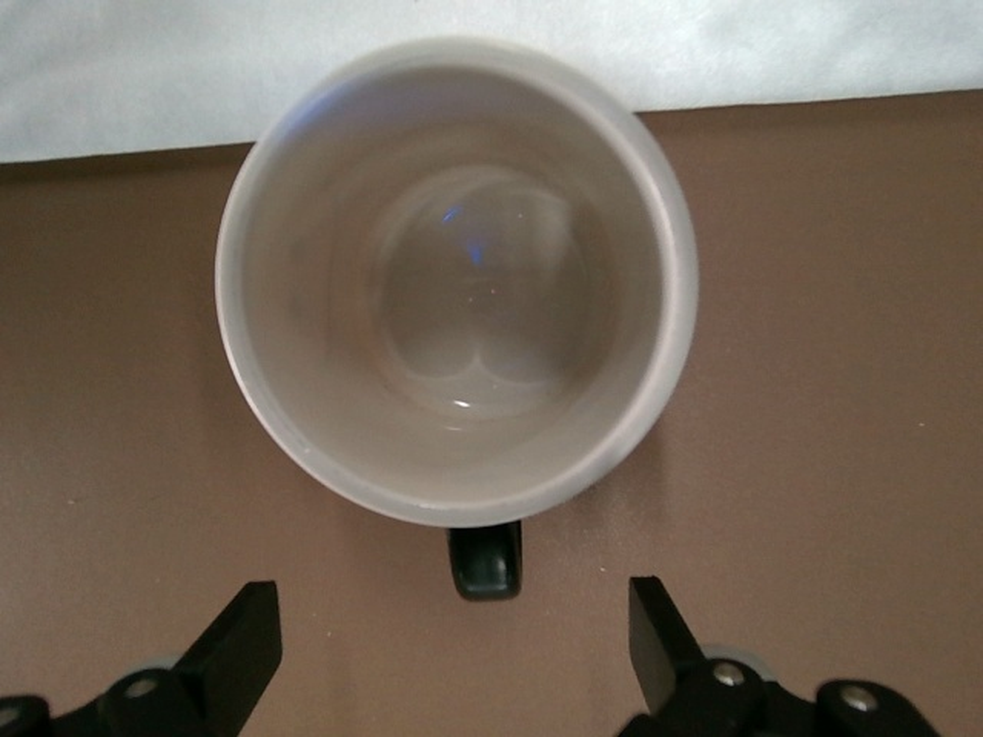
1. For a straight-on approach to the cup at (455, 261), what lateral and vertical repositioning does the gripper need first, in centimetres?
0.2 centimetres to the left, 9.1 centimetres up.
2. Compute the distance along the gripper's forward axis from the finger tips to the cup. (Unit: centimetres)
4.4 centimetres.
